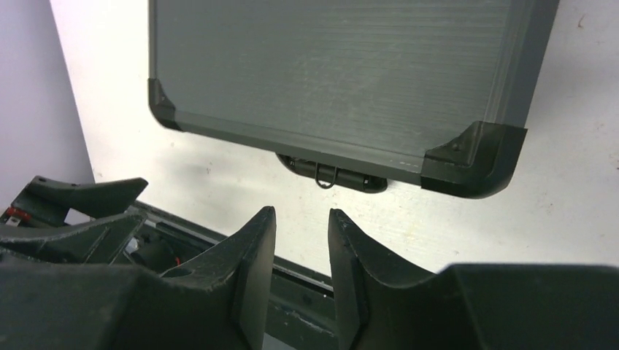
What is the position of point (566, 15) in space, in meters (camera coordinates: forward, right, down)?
(0.233, 0.193, -0.118)

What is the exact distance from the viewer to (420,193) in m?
0.334

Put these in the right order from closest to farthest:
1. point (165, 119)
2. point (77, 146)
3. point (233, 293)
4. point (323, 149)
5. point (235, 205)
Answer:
point (233, 293) < point (323, 149) < point (165, 119) < point (235, 205) < point (77, 146)

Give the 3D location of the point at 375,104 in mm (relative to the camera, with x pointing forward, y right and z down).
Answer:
(224, 48, -49)

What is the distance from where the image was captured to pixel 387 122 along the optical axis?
223 millimetres

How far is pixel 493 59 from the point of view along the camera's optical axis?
181 mm

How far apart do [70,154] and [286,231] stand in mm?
559

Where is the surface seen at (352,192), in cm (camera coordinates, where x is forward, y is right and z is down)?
(37.5, 5.3, 2.1)

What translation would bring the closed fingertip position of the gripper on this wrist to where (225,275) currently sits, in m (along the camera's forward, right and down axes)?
(-0.080, -0.015, 0.004)

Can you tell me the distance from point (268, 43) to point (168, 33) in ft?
0.387

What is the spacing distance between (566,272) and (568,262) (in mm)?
330

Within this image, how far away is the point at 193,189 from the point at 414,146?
0.409 meters

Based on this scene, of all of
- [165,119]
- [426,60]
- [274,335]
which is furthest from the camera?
[274,335]

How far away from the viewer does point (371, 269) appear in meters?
0.075

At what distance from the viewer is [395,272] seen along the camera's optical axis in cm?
7.3

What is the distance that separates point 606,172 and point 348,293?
0.287m

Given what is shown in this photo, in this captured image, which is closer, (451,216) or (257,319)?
(257,319)

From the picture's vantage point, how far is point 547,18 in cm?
16.9

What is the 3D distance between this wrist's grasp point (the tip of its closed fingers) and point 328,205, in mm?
251

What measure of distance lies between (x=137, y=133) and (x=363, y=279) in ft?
1.942

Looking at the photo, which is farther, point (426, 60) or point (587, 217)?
point (587, 217)

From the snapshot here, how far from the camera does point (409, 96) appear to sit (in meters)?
0.211

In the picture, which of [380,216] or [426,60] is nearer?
[426,60]

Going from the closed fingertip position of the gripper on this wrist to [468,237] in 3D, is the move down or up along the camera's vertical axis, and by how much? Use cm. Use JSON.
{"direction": "down", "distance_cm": 4.6}

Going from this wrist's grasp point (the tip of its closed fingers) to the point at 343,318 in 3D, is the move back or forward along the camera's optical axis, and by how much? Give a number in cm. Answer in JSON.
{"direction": "back", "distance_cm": 5.9}

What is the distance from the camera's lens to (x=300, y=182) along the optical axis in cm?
40.9

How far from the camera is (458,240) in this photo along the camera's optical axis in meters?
0.327
